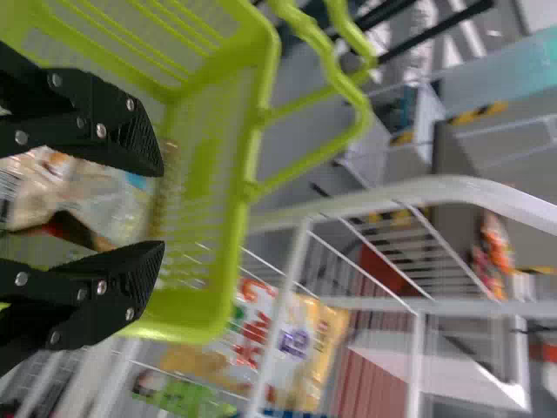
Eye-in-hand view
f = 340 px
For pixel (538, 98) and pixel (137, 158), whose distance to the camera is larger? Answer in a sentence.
Of pixel (538, 98) and pixel (137, 158), the one farther from the camera is pixel (538, 98).
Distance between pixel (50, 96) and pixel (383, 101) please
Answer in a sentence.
A string stretched from pixel (50, 96) to pixel (383, 101) would measure 2.78 m.
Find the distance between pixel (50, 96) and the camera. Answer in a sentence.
The distance between the lens and pixel (50, 96) is 0.11 m.
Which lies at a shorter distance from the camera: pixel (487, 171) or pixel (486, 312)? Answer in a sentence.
Between pixel (487, 171) and pixel (486, 312), the one closer to the camera is pixel (486, 312).
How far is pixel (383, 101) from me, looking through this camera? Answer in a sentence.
The estimated depth of pixel (383, 101) from the camera is 2.63 m.
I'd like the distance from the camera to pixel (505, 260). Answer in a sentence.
The scene depth at pixel (505, 260) is 1.29 m.
